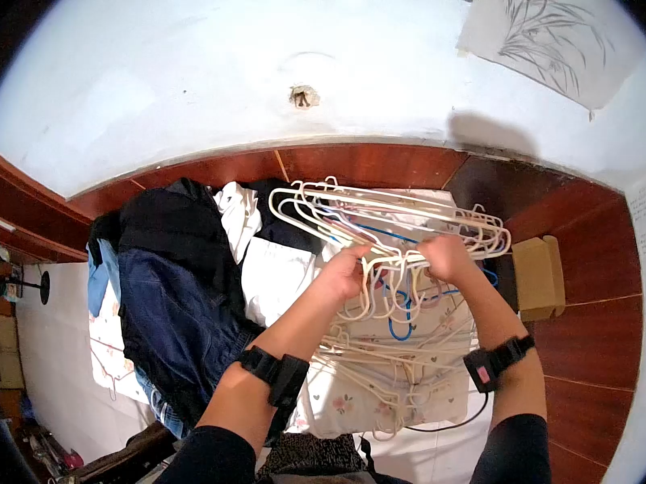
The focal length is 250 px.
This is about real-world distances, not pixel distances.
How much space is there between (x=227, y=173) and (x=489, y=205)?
1.270 metres

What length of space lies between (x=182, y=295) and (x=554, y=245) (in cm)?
154.6

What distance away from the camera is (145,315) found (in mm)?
441

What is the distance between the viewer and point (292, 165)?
20.44 inches

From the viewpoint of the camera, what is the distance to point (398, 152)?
0.469 meters

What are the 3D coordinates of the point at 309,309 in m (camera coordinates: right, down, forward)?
(-0.020, 0.096, 0.344)

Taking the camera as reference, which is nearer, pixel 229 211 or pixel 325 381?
pixel 325 381

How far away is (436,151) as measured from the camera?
1.468ft

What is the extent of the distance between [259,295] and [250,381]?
0.783ft

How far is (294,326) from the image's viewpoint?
32.4 cm

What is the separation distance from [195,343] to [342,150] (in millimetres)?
484

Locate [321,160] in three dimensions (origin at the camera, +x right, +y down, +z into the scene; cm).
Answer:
(-0.4, -17.1, 50.3)

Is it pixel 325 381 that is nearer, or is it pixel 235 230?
pixel 325 381

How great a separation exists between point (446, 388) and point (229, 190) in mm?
700

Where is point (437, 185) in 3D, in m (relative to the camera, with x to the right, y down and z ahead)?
(0.294, -0.150, 0.587)

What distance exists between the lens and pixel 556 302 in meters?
0.788

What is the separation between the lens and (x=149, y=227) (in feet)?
1.682

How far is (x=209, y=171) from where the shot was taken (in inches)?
21.13

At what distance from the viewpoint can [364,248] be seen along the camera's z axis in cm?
42.4

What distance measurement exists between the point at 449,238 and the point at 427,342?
24.1 centimetres
